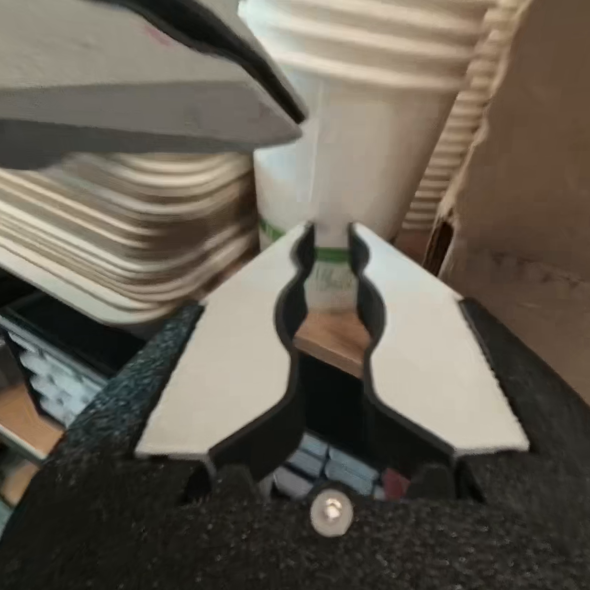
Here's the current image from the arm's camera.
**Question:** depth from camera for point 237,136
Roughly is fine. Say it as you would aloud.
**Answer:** Three inches

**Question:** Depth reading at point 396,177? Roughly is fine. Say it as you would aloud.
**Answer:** Five inches

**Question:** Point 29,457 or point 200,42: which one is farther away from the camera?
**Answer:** Point 29,457

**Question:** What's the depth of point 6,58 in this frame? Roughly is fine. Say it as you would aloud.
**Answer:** Two inches

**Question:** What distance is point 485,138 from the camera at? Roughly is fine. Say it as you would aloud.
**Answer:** Three inches

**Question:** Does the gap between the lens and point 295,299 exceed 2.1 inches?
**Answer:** Yes

